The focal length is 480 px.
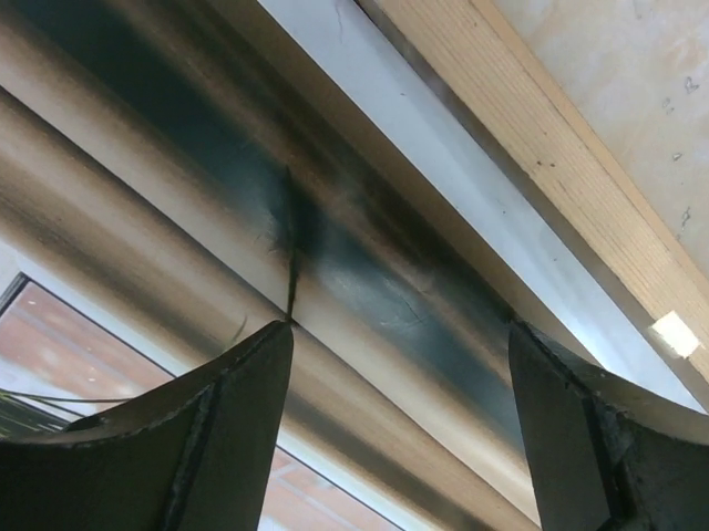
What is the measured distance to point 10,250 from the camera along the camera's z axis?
0.518 ft

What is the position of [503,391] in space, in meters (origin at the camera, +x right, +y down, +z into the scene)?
(0.053, 0.045, 0.167)

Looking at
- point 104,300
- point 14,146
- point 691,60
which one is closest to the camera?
point 691,60

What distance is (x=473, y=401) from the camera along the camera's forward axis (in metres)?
0.170

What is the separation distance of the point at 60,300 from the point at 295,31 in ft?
0.383

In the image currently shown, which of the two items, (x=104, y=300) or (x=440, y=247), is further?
(x=104, y=300)

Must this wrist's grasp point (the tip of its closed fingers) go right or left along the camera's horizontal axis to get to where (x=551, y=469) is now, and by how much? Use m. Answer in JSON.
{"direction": "right", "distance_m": 0.030}

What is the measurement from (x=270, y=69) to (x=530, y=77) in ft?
0.210

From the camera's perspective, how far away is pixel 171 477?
73 mm

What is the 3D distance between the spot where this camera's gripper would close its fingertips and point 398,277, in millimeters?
16

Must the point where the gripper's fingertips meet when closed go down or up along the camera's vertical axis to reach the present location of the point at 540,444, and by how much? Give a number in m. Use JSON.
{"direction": "down", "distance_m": 0.023}

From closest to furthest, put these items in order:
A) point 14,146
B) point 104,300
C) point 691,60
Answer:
point 691,60, point 14,146, point 104,300

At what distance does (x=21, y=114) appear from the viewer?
136 mm

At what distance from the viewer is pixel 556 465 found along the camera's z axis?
9.9 cm

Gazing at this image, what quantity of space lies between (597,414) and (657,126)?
8.7cm

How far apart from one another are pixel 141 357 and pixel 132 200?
60mm

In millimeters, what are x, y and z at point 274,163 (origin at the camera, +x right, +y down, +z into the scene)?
(-22, -28, 135)

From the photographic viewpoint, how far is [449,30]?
103 mm

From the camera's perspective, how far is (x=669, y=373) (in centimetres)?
15.6

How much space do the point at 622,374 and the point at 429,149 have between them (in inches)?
4.11

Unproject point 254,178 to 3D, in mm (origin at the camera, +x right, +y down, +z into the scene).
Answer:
(-28, -25, 138)

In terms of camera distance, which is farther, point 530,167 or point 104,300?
point 104,300

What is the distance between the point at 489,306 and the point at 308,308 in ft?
0.191

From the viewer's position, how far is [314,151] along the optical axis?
0.132 m

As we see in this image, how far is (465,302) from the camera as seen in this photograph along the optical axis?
15.1 cm

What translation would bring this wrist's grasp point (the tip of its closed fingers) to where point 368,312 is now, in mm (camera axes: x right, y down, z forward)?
(-9, -4, 8)
